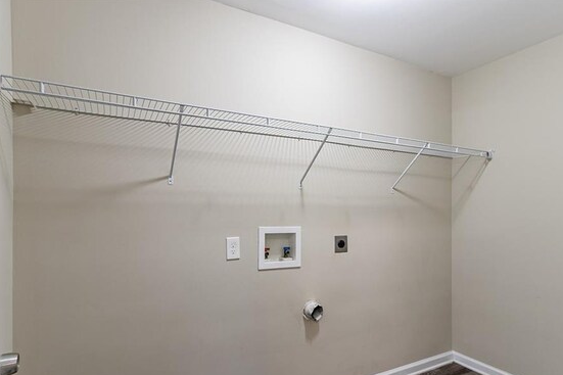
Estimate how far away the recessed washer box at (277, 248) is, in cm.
178.6
